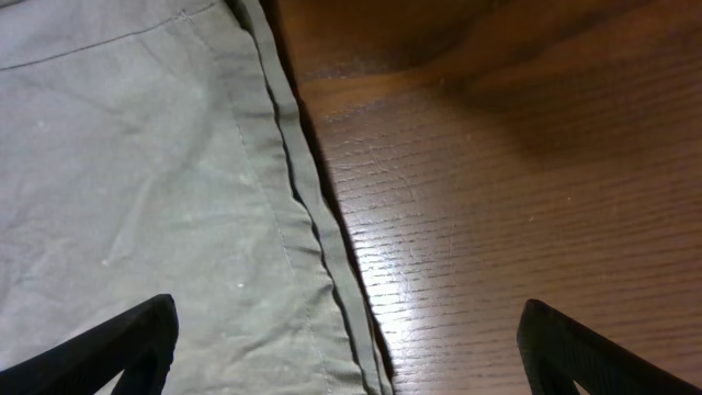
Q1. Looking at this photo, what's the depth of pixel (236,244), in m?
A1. 0.165

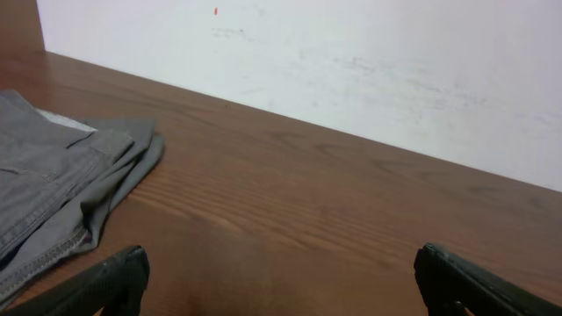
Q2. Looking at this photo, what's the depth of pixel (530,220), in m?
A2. 0.504

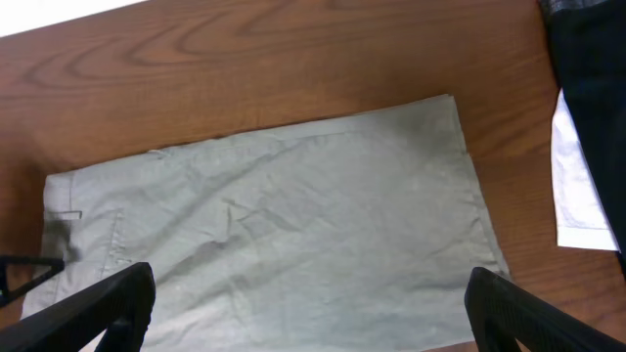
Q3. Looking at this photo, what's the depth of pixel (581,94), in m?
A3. 0.339

